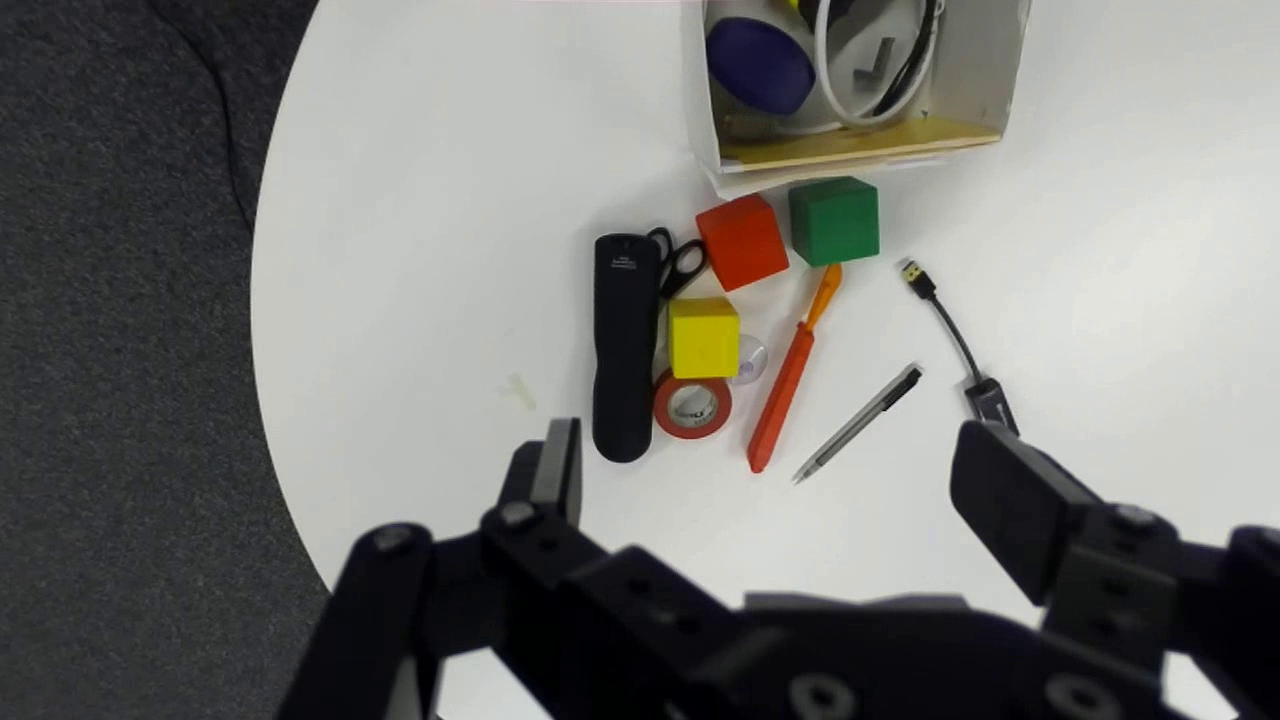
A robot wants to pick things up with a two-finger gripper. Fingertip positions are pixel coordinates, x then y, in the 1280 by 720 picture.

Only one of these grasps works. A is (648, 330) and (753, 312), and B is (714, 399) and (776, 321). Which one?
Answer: A

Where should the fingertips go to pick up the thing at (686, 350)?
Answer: [[655, 333], [743, 331]]

